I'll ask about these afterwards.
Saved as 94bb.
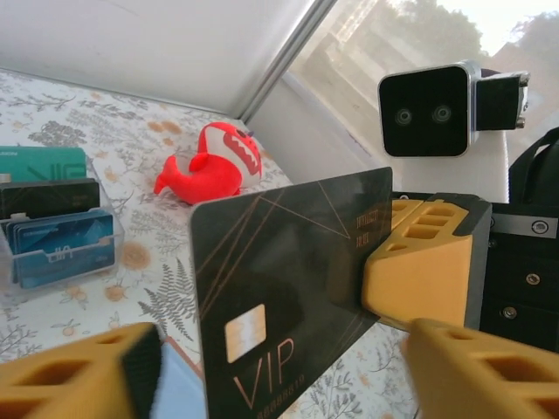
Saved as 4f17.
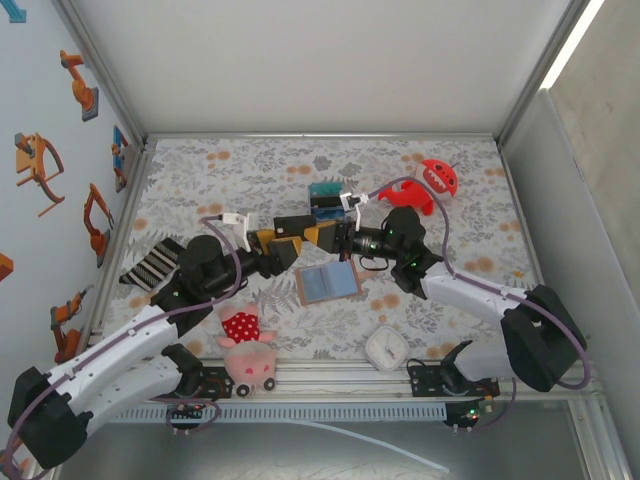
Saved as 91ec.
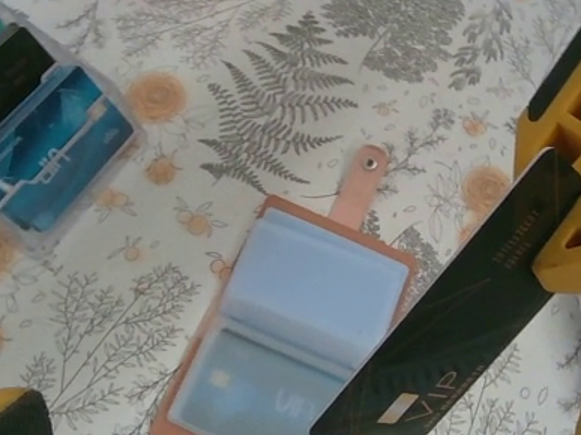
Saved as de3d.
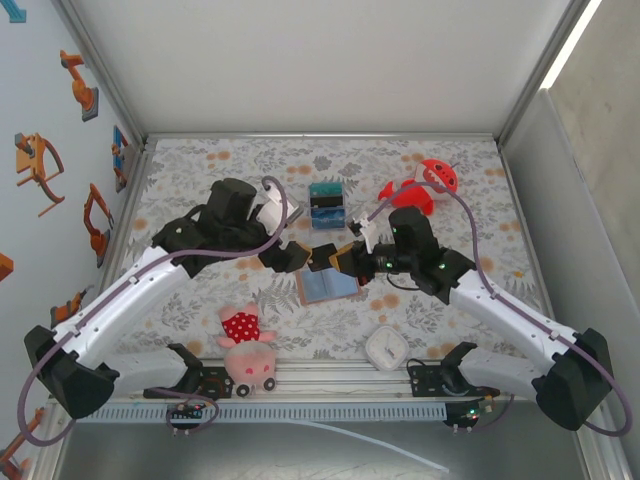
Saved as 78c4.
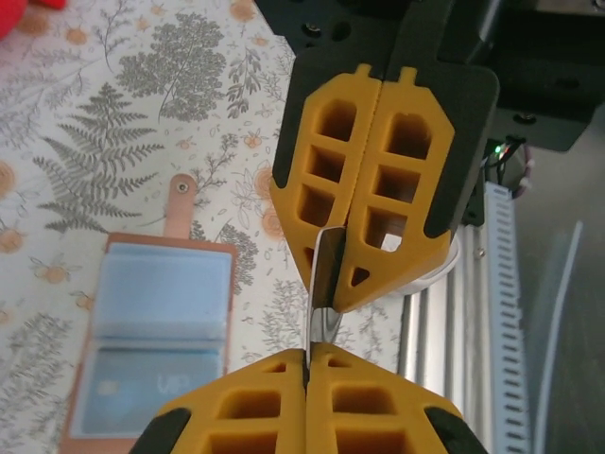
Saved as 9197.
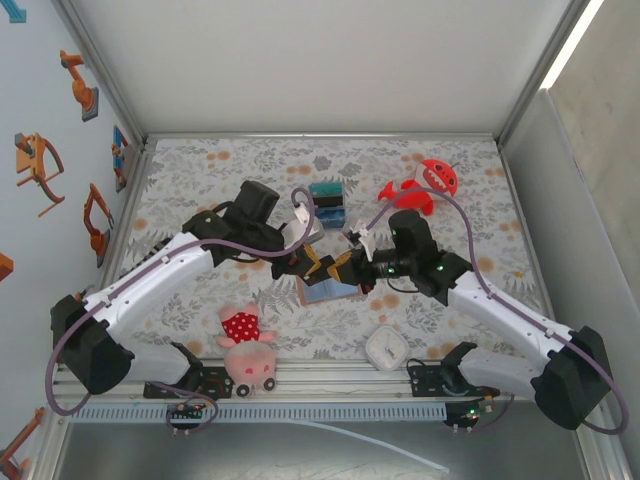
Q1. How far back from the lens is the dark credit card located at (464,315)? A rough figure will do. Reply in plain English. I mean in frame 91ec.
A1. Somewhere near 14 cm.

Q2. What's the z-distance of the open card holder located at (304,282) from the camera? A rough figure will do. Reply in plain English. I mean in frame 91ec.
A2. 35 cm or so.

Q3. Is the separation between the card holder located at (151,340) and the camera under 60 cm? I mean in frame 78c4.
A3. Yes

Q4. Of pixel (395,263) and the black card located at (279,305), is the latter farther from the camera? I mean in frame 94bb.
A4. No

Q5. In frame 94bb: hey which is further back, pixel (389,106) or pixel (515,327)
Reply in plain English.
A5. Pixel (389,106) sits farther back.

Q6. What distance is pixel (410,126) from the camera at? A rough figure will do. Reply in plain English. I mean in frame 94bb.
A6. Approximately 17 cm.

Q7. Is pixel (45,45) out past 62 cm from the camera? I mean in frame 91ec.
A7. No

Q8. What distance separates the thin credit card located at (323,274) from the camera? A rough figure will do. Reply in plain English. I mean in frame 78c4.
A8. Around 10 cm.

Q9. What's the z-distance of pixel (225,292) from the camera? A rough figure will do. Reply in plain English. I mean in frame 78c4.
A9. It's about 30 cm away.

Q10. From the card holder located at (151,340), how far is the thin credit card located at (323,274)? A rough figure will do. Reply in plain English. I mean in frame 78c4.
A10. My estimate is 22 cm.

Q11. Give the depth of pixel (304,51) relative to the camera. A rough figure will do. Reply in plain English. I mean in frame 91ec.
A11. Roughly 43 cm from the viewpoint.

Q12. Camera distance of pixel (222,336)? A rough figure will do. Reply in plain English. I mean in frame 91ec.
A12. Roughly 34 cm.

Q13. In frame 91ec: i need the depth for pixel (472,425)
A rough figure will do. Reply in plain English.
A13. Roughly 34 cm from the viewpoint.

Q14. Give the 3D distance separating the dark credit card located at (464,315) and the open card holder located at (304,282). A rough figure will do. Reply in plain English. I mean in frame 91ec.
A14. Looks like 21 cm.

